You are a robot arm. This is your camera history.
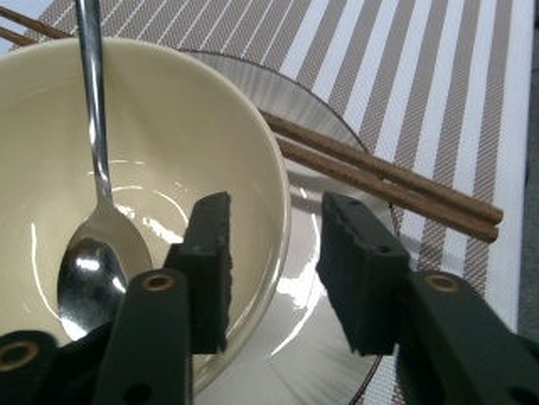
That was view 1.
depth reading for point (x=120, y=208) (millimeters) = 154
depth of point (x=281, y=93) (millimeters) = 182
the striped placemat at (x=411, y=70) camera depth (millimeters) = 238
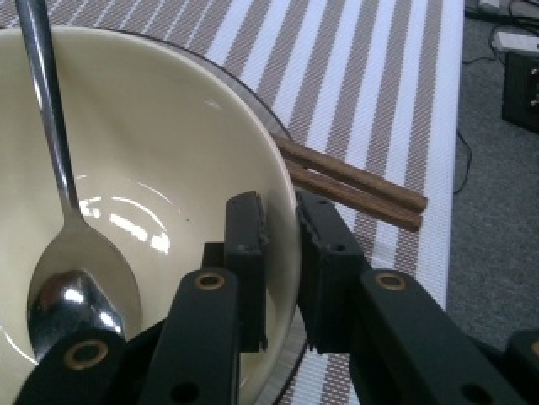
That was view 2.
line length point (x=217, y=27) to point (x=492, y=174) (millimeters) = 1091
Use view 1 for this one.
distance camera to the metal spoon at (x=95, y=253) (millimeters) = 125
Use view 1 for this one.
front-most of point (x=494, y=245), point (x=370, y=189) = point (x=370, y=189)
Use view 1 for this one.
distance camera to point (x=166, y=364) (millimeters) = 50
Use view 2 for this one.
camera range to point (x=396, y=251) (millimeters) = 183
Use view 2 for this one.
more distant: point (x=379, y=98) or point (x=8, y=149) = point (x=379, y=98)
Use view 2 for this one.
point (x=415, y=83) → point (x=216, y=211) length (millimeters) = 169
